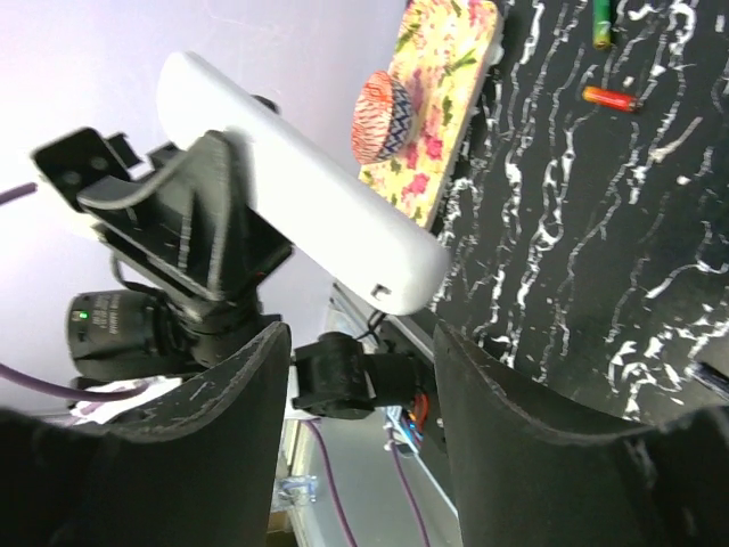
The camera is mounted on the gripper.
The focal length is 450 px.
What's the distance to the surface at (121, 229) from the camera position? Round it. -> 9 inches, roughly.
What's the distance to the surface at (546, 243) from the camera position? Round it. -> 15 inches, roughly.
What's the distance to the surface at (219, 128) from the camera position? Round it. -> 7 inches, roughly.
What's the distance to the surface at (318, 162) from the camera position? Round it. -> 7 inches, roughly.
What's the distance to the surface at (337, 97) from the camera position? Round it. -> 27 inches, roughly.
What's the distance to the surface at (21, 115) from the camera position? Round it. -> 22 inches, roughly.
